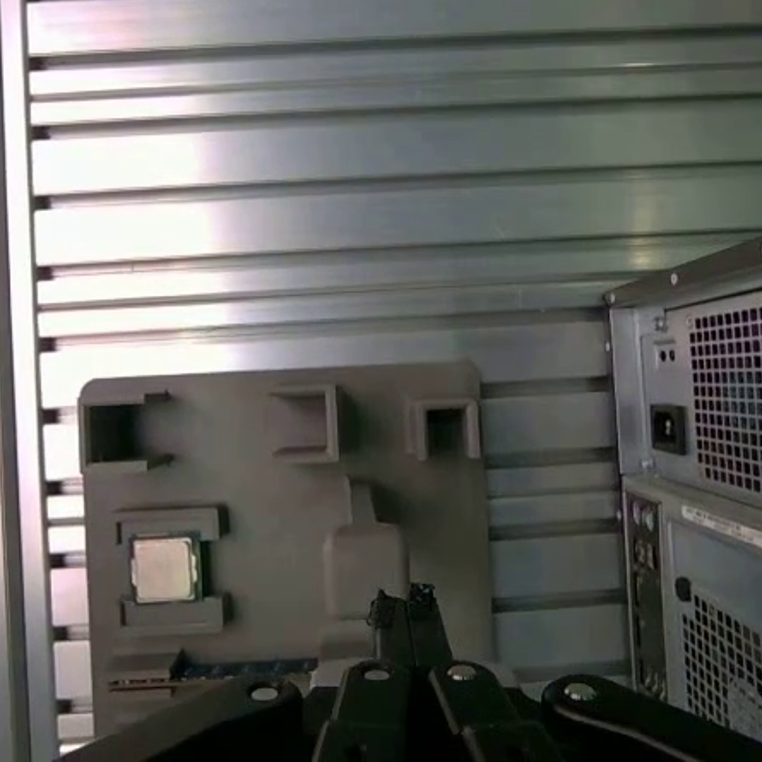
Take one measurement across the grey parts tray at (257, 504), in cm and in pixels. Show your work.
True span ≈ 21.7 cm
Edges: (88, 556), (487, 536)
Span in the image = √((487 - 88)² + (556 - 536)²) = 400 px
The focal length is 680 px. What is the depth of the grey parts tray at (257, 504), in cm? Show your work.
Depth = focal length × true span / span in the image = 680 × 21.7 / 400 = 36.9 cm
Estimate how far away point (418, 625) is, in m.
0.143
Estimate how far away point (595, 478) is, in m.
0.379
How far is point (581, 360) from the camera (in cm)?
38.2
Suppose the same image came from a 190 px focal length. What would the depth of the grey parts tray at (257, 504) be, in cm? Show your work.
Depth = focal length × true span / span in the image = 190 × 21.7 / 400 = 10.3 cm
